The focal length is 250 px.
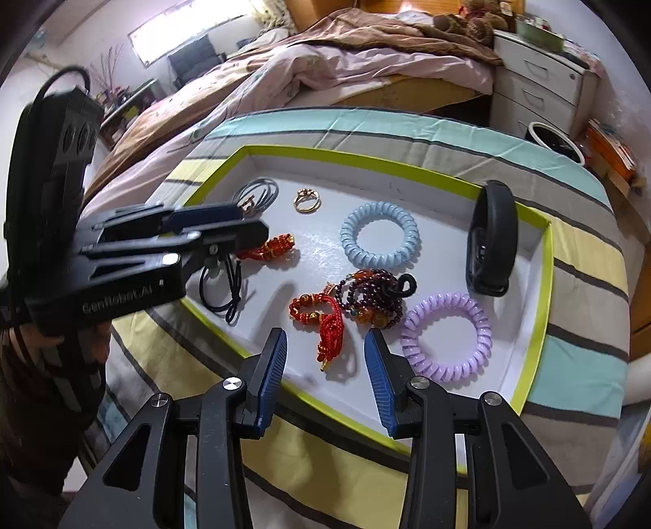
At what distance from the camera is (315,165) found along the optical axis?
0.663ft

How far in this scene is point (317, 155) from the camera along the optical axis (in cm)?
19.3

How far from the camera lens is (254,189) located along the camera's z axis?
9.09 inches

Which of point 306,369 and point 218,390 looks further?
point 306,369

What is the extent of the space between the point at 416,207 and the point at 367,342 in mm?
110

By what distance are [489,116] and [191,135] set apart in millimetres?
1204

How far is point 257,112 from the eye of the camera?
12.85 inches

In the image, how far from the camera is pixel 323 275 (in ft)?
0.544

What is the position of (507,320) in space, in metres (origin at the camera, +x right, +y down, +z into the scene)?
(0.111, 0.029, 0.120)

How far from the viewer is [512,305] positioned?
12.3cm

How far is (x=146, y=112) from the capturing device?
103.5cm

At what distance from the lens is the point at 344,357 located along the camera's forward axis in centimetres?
13.7

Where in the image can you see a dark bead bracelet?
[372, 297]

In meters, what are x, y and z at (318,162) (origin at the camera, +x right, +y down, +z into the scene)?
(-0.004, -0.094, 0.198)

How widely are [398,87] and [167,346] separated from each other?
0.876 m

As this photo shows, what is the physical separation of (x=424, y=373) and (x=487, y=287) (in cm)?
5.6

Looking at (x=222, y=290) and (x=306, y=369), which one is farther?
(x=222, y=290)

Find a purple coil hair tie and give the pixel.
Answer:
[446, 336]

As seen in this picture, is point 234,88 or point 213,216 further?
point 234,88
